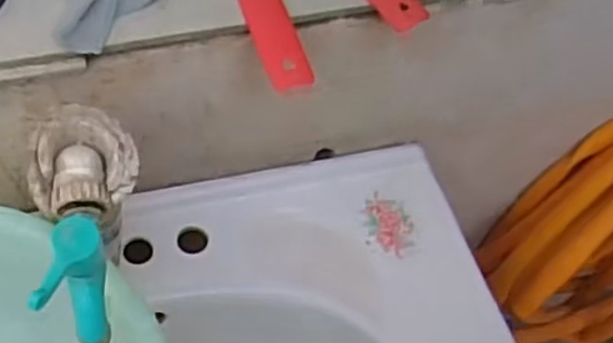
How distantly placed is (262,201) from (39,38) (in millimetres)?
275

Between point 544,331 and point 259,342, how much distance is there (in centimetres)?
68.2

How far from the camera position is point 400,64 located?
66.7 cm

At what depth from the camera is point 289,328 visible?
0.68 metres

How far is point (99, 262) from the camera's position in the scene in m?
0.47

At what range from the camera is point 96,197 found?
50.0 cm

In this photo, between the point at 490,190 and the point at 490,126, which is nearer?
the point at 490,126

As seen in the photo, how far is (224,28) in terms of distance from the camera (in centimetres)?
56.5

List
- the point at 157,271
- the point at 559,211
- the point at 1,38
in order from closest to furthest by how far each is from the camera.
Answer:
the point at 1,38 → the point at 157,271 → the point at 559,211

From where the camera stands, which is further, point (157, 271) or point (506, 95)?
point (506, 95)

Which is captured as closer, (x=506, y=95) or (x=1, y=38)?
(x=1, y=38)

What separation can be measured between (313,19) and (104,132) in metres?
0.18

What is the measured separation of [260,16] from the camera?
55.9 cm

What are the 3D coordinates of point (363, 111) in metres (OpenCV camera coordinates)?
(0.051, -0.055, 0.720)

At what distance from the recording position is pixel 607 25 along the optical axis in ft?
2.39

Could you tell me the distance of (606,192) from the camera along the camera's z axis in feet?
2.93

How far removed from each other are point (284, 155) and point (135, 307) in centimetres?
26.5

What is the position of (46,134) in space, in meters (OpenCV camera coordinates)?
(-0.177, -0.025, 0.512)

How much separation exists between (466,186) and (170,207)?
0.36 meters

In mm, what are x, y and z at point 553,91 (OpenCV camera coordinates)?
(236, -78, 786)

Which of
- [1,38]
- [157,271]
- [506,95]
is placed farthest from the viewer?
[506,95]

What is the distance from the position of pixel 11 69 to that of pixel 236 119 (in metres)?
0.21

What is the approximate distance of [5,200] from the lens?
0.64 m
